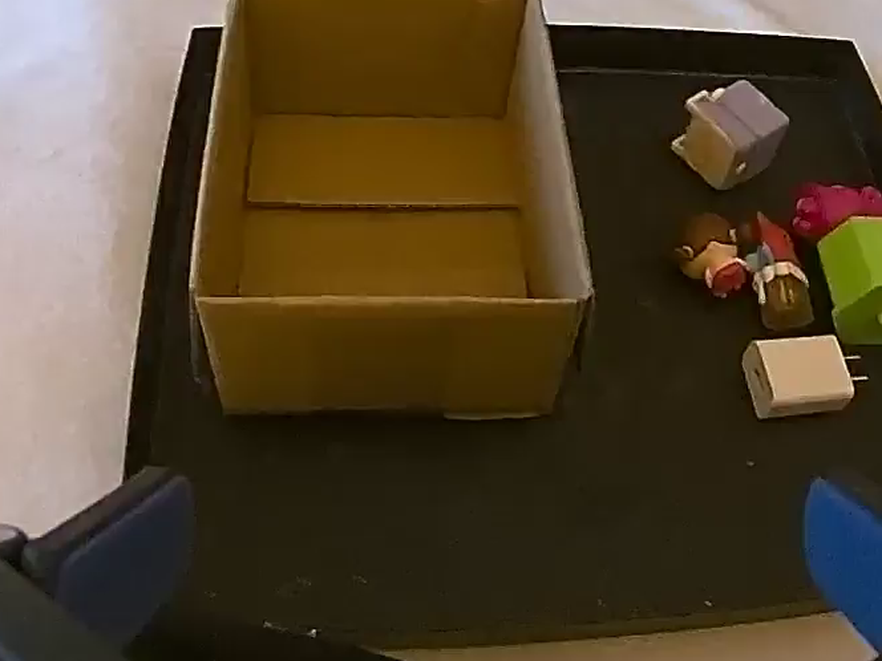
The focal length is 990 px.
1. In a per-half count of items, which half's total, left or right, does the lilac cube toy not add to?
Left
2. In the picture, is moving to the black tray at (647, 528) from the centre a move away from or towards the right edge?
Towards
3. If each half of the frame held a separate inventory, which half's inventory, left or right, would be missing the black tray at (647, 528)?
Left
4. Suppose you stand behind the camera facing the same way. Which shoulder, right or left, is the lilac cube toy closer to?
Right
